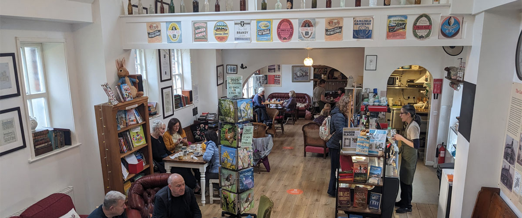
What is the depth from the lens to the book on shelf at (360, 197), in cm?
422.3
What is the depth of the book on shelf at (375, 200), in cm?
416.0
